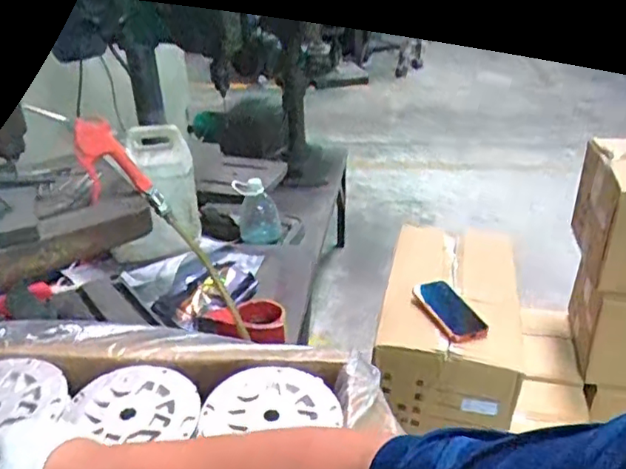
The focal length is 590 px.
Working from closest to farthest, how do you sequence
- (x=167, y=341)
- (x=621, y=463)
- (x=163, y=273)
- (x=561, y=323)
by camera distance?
(x=621, y=463) < (x=167, y=341) < (x=163, y=273) < (x=561, y=323)

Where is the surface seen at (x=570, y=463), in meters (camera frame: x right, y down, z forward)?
(0.109, 0.097, 0.247)

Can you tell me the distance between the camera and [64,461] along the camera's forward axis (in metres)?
0.439

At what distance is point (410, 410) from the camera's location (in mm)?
1050

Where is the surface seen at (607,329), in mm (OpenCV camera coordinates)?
(551, 178, 1094)

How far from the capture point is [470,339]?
0.976m

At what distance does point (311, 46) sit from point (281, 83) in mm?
164

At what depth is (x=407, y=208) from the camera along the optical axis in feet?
8.591

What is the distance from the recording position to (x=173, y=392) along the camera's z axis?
24.13 inches

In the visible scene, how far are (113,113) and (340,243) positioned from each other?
1057 mm

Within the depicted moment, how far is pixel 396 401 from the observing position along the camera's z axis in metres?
1.046

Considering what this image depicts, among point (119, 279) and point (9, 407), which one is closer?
point (9, 407)

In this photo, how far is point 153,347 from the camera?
0.672m

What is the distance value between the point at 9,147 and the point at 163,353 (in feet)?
1.009

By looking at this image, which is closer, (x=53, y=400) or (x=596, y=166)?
(x=53, y=400)

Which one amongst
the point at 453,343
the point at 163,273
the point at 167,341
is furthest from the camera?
the point at 163,273

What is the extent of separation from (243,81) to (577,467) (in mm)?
2191

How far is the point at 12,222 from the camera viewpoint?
704 millimetres

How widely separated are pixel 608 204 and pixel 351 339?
119.7 cm

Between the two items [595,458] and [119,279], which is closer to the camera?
[595,458]

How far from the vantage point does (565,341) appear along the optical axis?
1197 millimetres

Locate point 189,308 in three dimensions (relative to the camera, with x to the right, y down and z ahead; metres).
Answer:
(-0.220, 0.131, 1.038)

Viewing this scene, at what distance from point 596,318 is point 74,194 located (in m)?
0.921
